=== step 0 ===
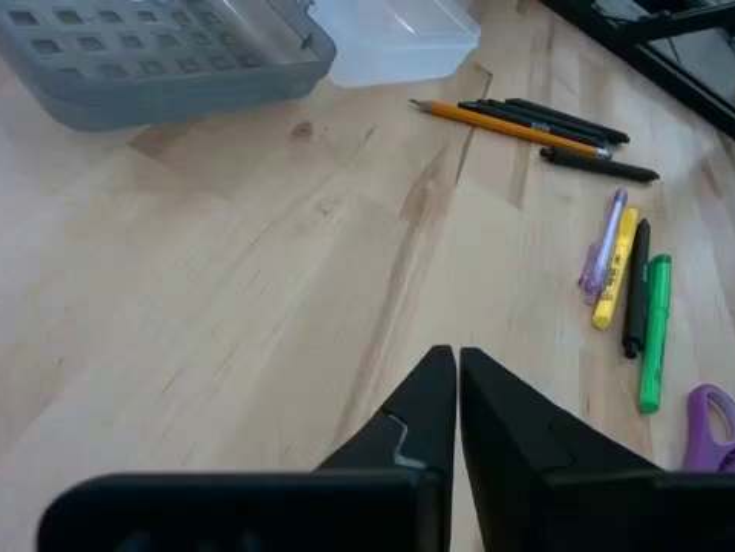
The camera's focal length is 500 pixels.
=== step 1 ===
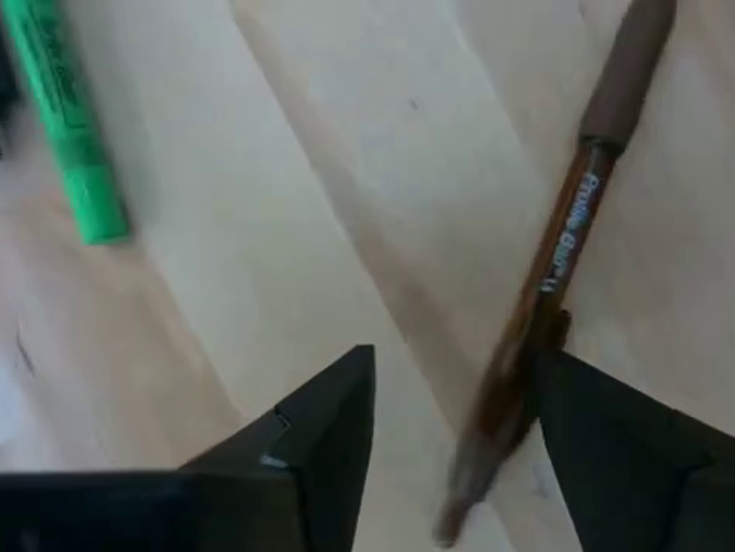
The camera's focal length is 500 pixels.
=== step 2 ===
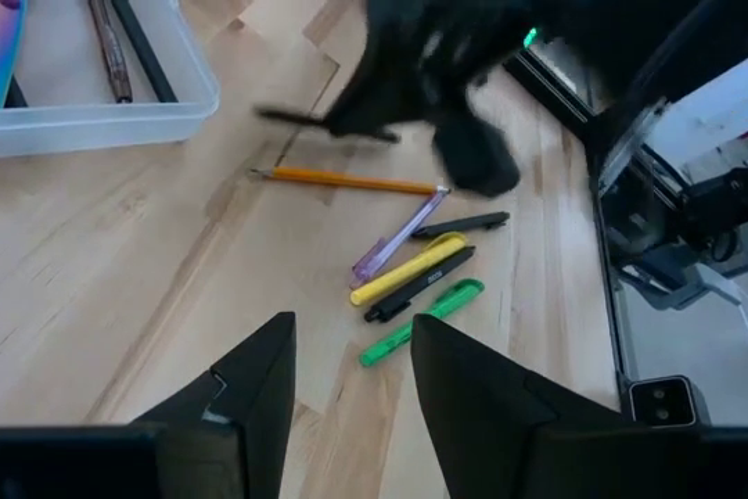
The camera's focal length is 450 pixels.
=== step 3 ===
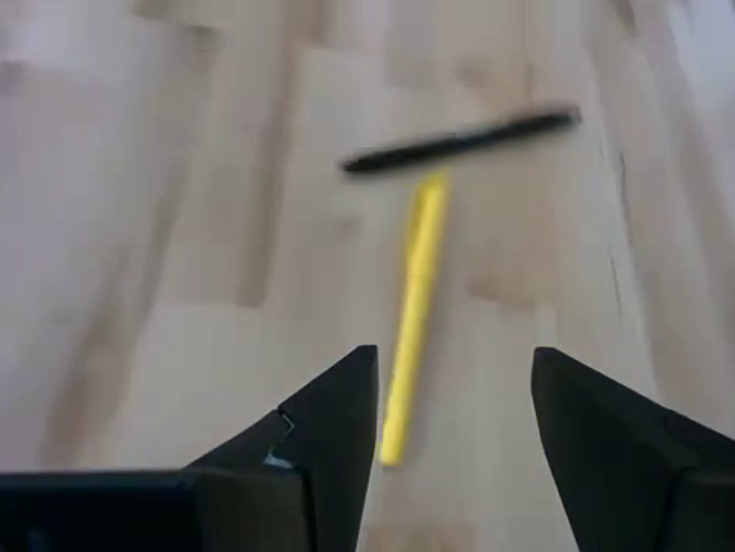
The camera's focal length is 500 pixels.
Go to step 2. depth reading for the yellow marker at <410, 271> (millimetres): 307
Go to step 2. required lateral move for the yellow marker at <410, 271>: right
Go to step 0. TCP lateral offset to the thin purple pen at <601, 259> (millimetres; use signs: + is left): -103
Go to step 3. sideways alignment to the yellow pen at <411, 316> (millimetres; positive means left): 11
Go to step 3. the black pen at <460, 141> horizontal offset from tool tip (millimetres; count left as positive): -15
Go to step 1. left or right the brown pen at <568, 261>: right
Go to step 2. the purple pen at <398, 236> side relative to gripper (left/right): right
